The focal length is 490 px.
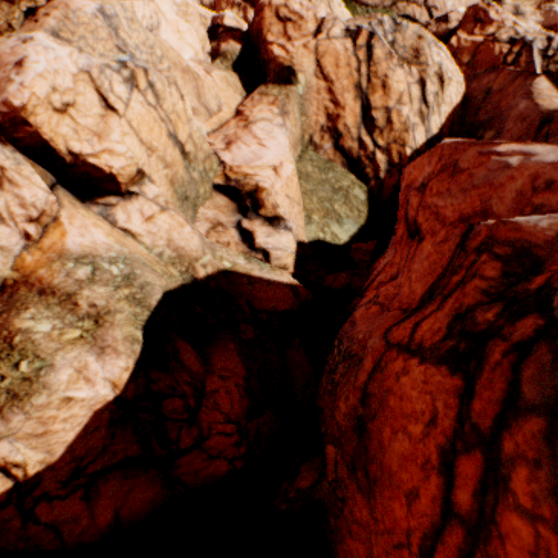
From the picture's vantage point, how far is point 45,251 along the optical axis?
12950 mm

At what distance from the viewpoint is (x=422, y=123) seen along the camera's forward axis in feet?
85.5

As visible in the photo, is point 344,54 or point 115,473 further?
point 344,54

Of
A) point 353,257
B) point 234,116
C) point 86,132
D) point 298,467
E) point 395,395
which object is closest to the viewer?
point 395,395

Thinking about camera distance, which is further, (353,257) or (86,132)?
(353,257)

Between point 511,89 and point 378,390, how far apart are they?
24186 mm

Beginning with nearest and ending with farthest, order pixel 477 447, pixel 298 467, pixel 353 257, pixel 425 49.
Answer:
pixel 477 447
pixel 298 467
pixel 353 257
pixel 425 49

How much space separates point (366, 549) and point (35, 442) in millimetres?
7154

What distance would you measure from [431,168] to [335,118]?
15610 millimetres

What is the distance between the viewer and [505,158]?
903 centimetres

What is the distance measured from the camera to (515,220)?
7474 millimetres

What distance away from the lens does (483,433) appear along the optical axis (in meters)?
5.77

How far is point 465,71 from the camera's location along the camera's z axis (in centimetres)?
3188

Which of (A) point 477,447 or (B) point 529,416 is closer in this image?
(B) point 529,416

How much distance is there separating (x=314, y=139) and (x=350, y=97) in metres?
2.85

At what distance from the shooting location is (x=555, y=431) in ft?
14.7

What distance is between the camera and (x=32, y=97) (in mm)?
12745

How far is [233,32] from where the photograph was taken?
28567 millimetres

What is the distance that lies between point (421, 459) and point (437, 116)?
78.5ft

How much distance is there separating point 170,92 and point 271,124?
7421 millimetres

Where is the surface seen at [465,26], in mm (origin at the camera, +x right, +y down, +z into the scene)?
(12836, -16902, 33564)

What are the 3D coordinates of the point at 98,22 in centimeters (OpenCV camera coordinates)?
(-489, -710, 1543)

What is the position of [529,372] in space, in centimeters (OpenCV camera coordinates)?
(277, 103, 499)
